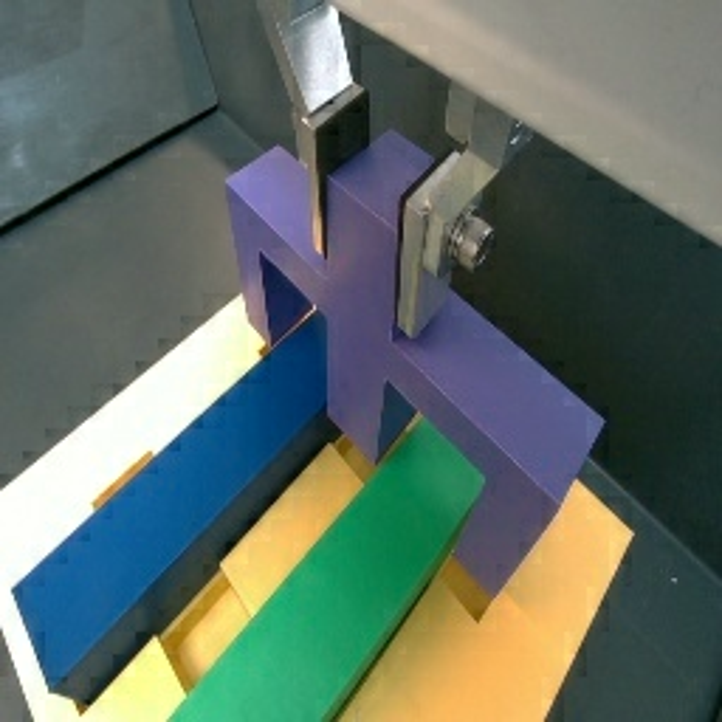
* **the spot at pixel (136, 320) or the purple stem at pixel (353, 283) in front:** purple stem at pixel (353, 283)
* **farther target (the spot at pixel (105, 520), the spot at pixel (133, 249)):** spot at pixel (133, 249)
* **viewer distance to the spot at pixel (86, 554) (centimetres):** 17.6
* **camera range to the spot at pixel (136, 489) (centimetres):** 18.9
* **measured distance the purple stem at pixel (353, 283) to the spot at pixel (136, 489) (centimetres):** 11.9
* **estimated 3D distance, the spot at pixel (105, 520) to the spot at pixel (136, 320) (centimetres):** 18.3
